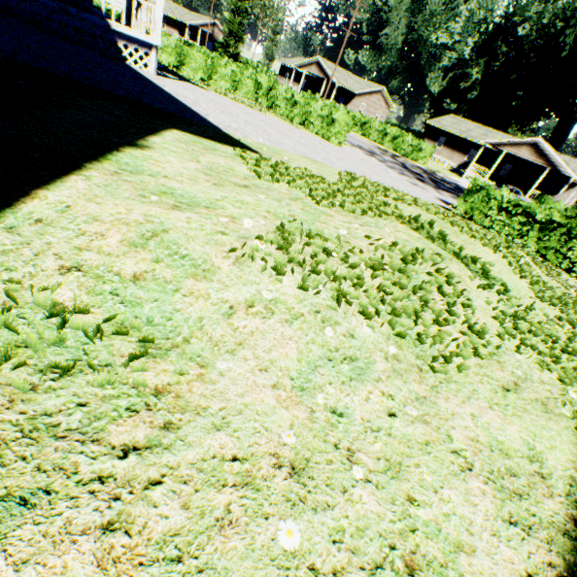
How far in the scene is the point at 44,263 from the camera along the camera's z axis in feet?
6.24

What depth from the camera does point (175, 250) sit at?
222 cm

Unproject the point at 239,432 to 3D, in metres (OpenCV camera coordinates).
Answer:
(-0.25, 0.73, 1.56)

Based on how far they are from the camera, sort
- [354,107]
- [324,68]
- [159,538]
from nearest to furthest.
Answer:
[159,538] < [324,68] < [354,107]

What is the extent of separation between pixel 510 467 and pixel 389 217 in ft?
11.6

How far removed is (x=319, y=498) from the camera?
144 cm

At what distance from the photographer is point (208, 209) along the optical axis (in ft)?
9.60

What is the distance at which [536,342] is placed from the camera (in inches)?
163

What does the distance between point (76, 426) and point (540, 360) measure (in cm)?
462

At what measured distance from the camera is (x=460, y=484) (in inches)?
73.2

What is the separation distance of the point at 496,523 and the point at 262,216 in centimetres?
294

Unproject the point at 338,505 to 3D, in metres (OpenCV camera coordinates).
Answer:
(0.23, 1.02, 1.45)

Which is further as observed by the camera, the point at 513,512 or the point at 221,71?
the point at 221,71

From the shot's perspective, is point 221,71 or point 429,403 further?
point 221,71

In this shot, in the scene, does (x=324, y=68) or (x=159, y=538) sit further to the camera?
(x=324, y=68)

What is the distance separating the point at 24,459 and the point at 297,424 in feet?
3.98

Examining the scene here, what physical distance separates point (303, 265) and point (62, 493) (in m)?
1.89

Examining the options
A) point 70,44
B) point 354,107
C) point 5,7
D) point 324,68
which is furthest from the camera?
point 354,107

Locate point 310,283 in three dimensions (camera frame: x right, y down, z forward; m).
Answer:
(0.17, -0.04, 2.40)

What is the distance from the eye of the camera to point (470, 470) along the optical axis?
1.97 m

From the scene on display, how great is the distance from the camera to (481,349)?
11.2 feet

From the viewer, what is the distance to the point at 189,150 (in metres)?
4.17

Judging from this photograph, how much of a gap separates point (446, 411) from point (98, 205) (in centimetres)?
303
